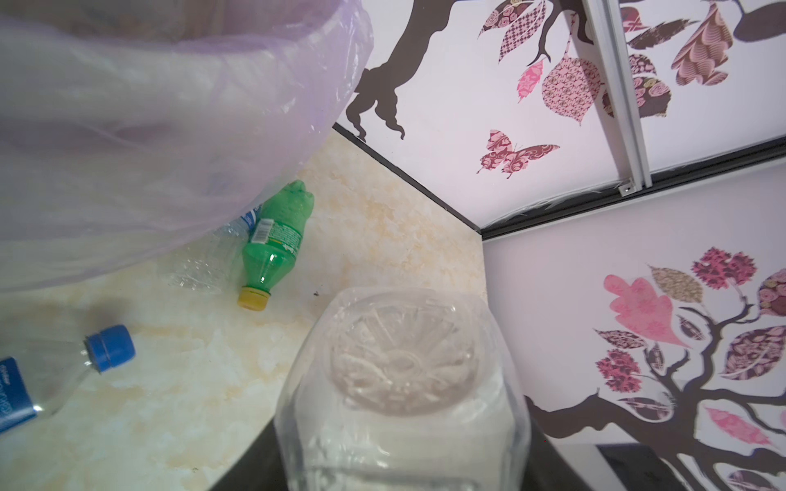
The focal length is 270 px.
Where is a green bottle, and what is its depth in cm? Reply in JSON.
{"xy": [271, 249], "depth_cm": 31.8}
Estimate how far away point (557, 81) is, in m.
0.491
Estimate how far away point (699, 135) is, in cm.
56.9
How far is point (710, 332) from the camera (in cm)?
55.2
